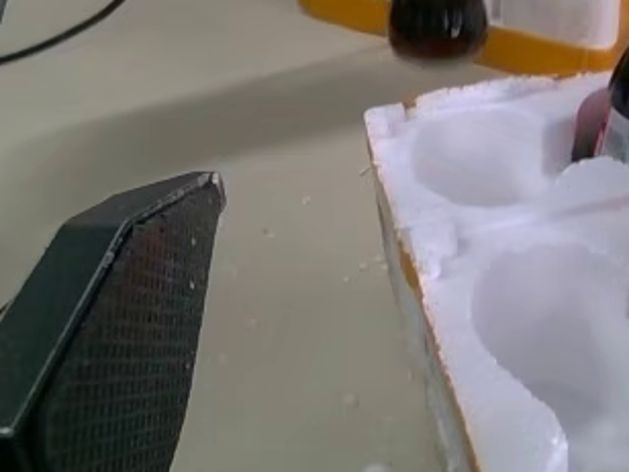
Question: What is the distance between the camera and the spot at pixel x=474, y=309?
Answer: 11.3 inches.

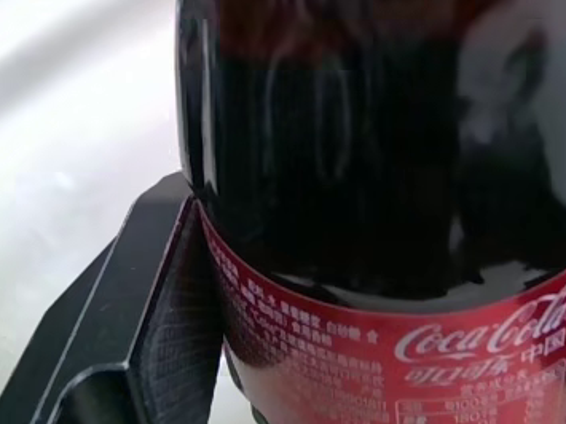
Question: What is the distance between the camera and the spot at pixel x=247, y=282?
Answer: 2.6 inches.

